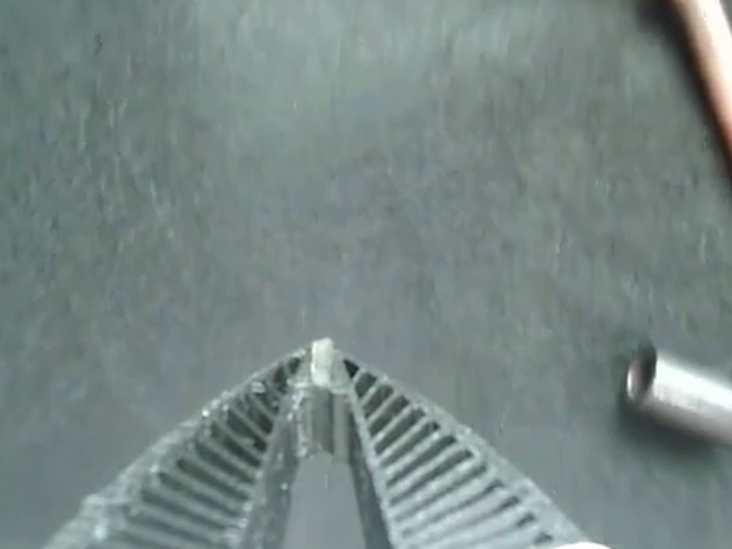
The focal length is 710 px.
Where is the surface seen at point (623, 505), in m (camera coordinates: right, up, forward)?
(0.071, -0.064, 0.198)

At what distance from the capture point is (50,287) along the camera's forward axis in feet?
0.612

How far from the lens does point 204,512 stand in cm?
9.0

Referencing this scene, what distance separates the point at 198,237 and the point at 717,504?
161mm

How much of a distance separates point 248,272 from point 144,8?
2.82 inches

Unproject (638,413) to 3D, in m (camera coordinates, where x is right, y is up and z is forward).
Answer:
(0.075, -0.038, 0.195)

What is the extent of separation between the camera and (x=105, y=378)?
7.44 inches

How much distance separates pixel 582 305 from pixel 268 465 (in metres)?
0.119

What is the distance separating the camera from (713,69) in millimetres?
181

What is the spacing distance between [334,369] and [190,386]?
80mm

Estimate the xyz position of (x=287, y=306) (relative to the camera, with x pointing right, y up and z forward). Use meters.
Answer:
(-0.021, -0.008, 0.189)

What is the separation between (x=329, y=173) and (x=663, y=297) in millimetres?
97

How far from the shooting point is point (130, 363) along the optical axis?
189mm

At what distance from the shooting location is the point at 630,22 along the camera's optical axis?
18.7 centimetres

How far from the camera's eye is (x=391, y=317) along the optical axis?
0.625 ft

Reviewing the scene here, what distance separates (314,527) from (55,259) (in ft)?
0.322

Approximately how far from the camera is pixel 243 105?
0.184 m

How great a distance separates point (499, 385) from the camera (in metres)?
0.193
